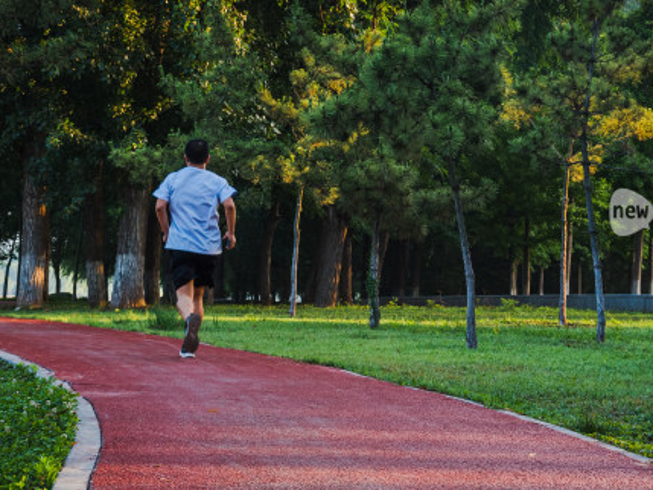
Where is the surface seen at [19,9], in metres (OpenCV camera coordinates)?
(-4.17, -3.19, 13.60)

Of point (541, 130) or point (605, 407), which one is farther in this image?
point (541, 130)

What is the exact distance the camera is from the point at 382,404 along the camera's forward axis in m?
8.87

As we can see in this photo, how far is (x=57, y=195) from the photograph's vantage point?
27196 millimetres

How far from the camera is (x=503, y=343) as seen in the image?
19161mm

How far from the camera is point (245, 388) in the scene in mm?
9316

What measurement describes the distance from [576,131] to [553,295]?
25.9 meters

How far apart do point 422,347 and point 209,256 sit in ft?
22.0

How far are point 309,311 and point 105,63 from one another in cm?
1096

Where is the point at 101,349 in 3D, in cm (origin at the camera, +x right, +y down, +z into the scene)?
(-297, 137, 1334)

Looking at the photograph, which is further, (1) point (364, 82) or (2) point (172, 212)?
(1) point (364, 82)

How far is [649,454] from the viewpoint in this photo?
22.9ft

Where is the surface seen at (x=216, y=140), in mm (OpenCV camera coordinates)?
(-2895, -2757, 26536)

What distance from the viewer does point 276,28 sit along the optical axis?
1098 inches

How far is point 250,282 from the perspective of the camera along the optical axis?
5932 centimetres

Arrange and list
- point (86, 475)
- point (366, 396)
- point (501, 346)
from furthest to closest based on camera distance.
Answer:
point (501, 346)
point (366, 396)
point (86, 475)

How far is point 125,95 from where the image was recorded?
2591 centimetres

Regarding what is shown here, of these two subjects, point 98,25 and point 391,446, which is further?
point 98,25

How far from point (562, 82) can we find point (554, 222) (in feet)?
89.8

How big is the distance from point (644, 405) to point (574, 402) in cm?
69

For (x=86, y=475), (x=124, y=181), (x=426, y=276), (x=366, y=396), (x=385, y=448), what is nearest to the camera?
(x=86, y=475)

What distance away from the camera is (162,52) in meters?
26.3

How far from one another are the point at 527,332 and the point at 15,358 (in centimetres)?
1383
